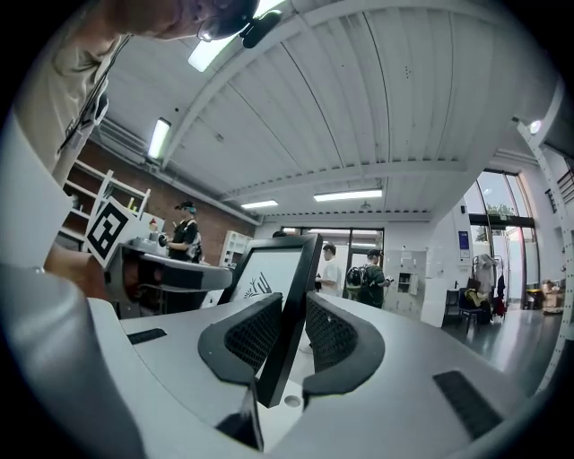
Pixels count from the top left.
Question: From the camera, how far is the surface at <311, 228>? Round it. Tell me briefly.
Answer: The depth is 15ft.

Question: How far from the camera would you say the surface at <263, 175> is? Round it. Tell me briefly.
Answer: It's roughly 10ft from the lens.

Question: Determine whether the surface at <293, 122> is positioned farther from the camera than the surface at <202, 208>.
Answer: nope

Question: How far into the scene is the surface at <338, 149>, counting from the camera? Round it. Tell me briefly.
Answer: I'd estimate 6ft.

